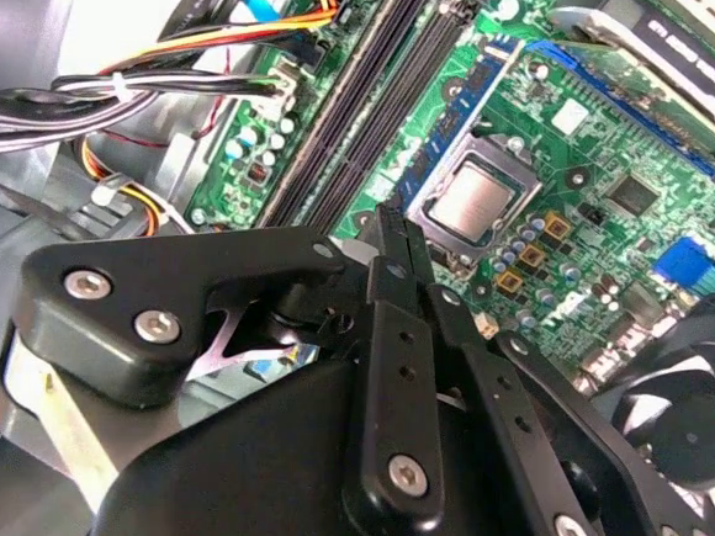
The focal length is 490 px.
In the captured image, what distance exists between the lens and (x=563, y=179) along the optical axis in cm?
23.8

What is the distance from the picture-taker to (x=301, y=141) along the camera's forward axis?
0.734 feet

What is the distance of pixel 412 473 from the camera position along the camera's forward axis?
0.066 m

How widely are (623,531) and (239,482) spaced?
7.0 centimetres

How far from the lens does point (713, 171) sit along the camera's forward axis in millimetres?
226

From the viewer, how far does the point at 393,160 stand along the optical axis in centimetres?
23.5

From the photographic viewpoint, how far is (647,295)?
25.8 centimetres

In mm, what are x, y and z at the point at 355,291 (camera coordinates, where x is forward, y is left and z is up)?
(121, 0, -6)

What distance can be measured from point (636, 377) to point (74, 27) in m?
0.311

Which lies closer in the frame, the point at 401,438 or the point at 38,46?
the point at 401,438

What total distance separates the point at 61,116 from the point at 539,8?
0.628 feet

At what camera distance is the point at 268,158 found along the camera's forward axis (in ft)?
0.734

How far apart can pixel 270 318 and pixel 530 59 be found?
172mm

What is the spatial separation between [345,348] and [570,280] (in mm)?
191

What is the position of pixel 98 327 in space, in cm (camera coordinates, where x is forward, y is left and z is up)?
(6.9, 3.7, -0.8)

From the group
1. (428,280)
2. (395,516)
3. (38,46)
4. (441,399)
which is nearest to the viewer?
(395,516)

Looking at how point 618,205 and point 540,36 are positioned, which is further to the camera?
point 618,205

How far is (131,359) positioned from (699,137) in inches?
7.75

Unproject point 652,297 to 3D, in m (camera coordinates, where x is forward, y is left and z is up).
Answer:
(0.259, -0.158, -0.016)

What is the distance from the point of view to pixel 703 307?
0.679ft

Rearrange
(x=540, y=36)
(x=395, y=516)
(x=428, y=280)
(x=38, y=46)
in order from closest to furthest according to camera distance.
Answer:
(x=395, y=516)
(x=428, y=280)
(x=540, y=36)
(x=38, y=46)

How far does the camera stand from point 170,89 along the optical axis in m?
0.173

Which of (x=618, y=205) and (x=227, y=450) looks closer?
(x=227, y=450)
